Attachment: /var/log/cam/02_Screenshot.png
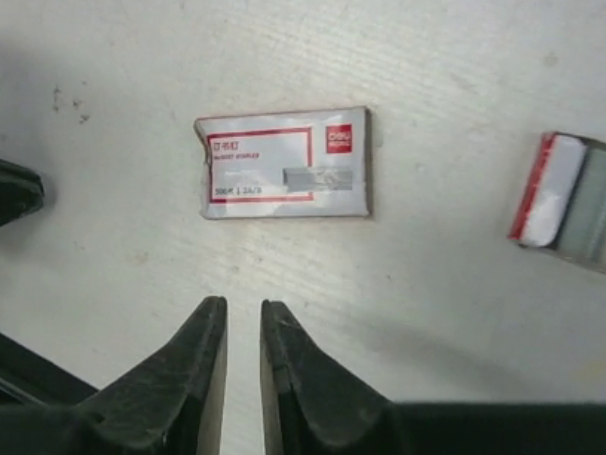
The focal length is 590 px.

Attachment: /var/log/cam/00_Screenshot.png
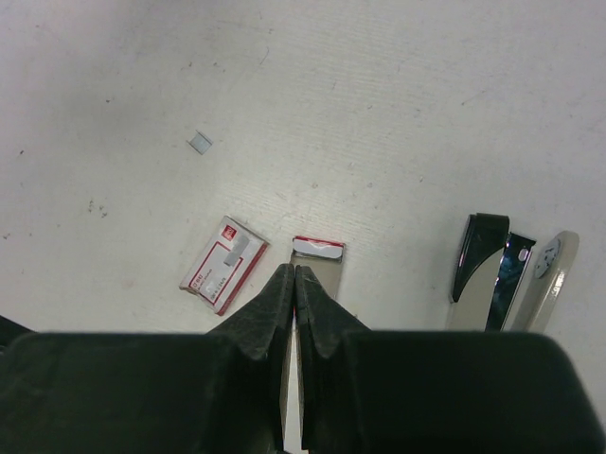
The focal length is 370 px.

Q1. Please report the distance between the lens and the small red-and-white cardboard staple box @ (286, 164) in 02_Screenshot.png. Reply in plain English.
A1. In camera coordinates, the small red-and-white cardboard staple box @ (286, 164) in 02_Screenshot.png has a depth of 22 centimeters.

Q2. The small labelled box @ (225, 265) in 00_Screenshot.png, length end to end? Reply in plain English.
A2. In real life, the small labelled box @ (225, 265) in 00_Screenshot.png is about 6 centimeters long.

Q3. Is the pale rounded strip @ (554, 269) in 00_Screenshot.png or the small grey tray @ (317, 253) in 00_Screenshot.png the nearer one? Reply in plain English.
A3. Between the pale rounded strip @ (554, 269) in 00_Screenshot.png and the small grey tray @ (317, 253) in 00_Screenshot.png, the one closer to the camera is the pale rounded strip.

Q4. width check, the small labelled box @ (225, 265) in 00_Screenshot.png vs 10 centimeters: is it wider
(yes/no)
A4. no

